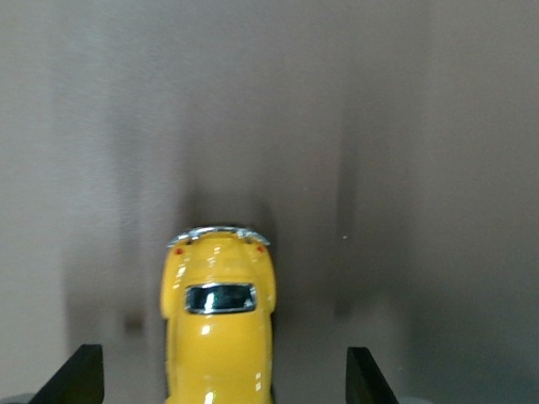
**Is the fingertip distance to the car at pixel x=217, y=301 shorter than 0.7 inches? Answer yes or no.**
No.

